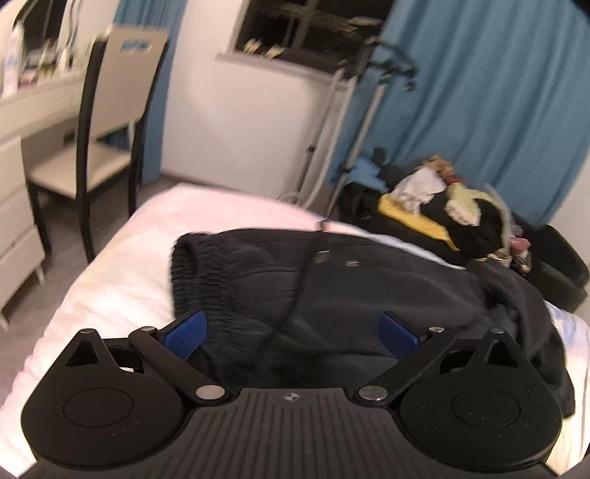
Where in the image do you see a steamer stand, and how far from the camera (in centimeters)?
(369, 120), 96.0 centimeters

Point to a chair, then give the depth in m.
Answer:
(111, 111), 0.619 m

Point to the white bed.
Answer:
(129, 280)

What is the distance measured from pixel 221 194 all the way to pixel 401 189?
34.57 inches

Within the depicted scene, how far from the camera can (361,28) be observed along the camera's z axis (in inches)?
29.01

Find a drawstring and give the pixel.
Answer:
(300, 290)

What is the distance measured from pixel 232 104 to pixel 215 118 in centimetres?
11.9

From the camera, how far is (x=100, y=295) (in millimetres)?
236

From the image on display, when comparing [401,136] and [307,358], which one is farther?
[401,136]

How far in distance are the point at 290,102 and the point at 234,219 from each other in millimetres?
1104

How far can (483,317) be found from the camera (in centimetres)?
33.6

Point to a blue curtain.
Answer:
(498, 111)

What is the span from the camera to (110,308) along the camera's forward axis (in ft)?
0.738

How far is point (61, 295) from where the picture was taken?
2.457 ft

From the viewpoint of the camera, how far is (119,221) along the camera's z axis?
3.721 feet

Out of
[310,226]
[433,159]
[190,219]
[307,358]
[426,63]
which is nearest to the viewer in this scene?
[307,358]

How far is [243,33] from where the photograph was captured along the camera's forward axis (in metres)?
1.114

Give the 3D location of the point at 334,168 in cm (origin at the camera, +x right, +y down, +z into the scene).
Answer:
(18.1, -34.0, 113.7)

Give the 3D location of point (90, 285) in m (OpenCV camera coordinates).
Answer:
(-0.221, 0.041, 0.247)

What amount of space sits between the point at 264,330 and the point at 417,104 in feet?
4.466

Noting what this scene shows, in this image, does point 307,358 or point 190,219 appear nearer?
point 307,358

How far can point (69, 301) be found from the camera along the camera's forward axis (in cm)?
23.0

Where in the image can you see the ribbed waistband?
(192, 273)
